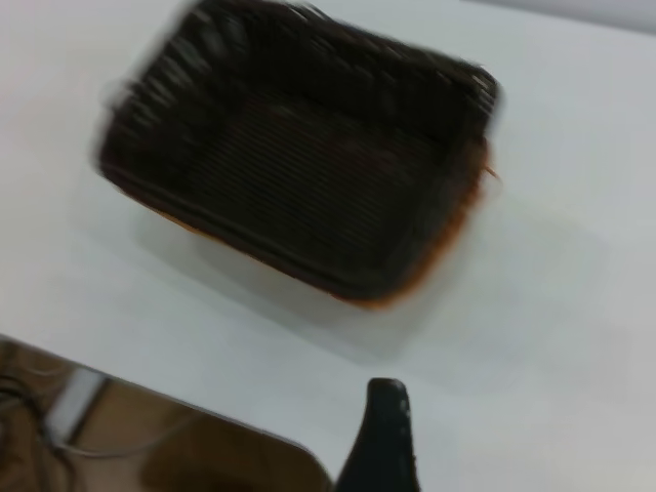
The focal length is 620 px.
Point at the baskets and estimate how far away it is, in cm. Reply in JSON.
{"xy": [298, 165], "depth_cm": 63.4}
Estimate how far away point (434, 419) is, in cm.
51.9
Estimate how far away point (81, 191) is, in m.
0.674
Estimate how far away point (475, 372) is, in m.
0.537
